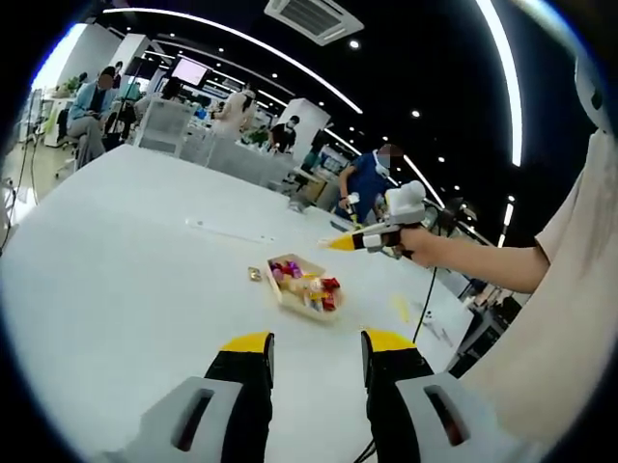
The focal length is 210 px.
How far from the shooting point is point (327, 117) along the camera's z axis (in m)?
4.985

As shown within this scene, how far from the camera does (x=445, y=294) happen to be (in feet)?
4.128

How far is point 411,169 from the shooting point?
5071 millimetres

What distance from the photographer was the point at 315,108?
4800mm

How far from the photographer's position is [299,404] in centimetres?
22.0

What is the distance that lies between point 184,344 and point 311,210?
1.089 meters

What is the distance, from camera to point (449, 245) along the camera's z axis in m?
0.303

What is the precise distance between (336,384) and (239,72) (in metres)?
6.597

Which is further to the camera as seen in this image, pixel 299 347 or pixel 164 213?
pixel 164 213

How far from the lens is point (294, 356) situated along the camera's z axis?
0.988 feet

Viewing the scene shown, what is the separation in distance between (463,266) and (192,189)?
80.8 centimetres

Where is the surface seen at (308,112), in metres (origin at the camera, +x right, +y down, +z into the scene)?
(-0.158, -3.365, 4.787)

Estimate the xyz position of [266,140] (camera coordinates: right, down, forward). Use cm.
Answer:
(-74.9, -150.3, 286.6)

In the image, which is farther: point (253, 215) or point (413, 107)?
point (413, 107)

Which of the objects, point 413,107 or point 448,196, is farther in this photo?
point 448,196

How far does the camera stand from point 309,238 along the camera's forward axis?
2.677 feet

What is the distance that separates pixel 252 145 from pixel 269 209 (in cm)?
256.6

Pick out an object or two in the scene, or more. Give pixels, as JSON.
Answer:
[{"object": "white bench", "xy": [115, 270]}]
